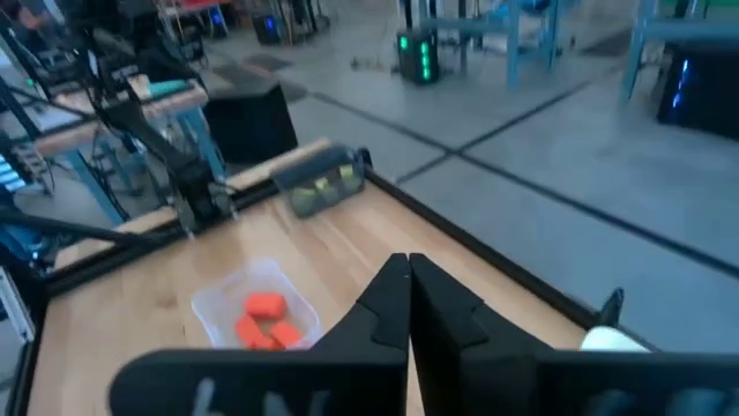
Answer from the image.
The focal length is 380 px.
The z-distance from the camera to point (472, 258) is 25.6 in.
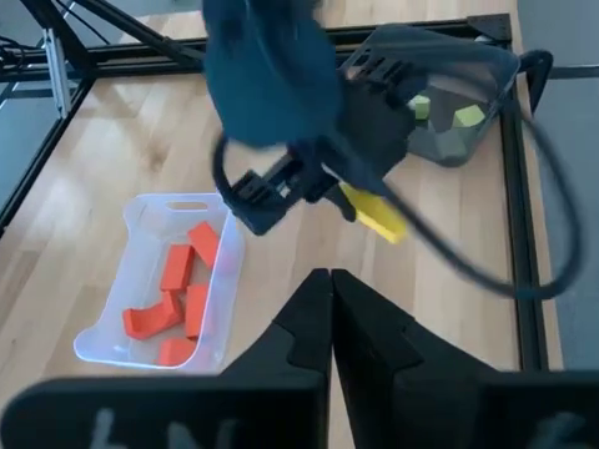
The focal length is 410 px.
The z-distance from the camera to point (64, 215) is 24.0 in.
